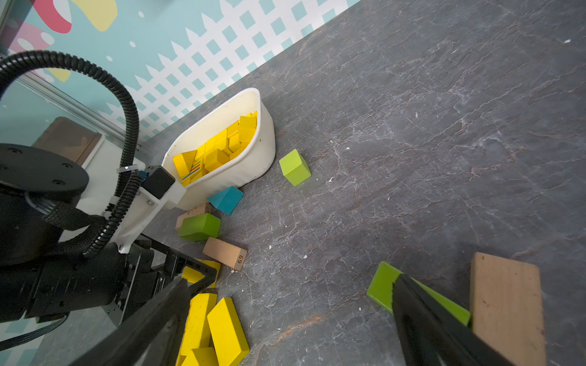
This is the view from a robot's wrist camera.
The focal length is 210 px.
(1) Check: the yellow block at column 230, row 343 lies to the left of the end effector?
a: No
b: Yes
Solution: b: Yes
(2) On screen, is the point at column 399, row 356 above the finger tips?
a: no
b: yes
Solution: a: no
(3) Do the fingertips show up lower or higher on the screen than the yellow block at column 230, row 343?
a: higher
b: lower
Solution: a: higher
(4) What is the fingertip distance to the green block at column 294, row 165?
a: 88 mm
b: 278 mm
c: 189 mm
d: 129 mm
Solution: c: 189 mm
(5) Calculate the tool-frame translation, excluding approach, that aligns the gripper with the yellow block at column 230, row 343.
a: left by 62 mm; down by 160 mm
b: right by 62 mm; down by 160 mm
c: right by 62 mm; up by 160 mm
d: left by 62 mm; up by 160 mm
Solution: a: left by 62 mm; down by 160 mm
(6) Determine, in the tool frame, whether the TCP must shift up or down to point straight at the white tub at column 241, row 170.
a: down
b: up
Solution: a: down
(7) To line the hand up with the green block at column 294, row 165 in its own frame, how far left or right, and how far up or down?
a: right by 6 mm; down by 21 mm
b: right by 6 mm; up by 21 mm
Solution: a: right by 6 mm; down by 21 mm
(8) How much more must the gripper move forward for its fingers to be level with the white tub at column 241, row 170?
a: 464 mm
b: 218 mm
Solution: b: 218 mm
